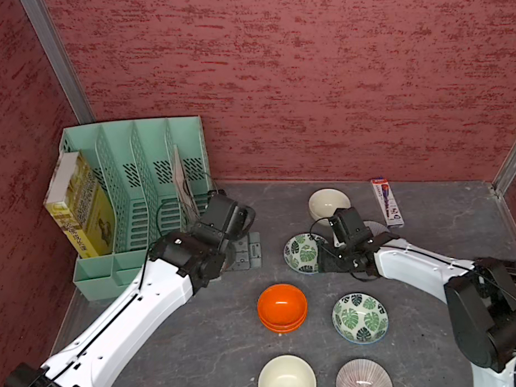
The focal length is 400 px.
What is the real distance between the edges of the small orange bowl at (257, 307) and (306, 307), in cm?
11.2
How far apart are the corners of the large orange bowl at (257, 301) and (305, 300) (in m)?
0.11
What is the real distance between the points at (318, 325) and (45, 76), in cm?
85.2
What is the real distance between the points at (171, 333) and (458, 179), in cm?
94.6
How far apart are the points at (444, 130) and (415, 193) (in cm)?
19.9
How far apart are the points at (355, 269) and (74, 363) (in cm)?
49.3
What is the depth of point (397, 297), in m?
0.99
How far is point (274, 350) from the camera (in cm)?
90.6
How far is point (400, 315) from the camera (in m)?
0.96
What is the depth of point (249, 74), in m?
0.99
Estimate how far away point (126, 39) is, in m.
0.92
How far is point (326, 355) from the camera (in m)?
0.90
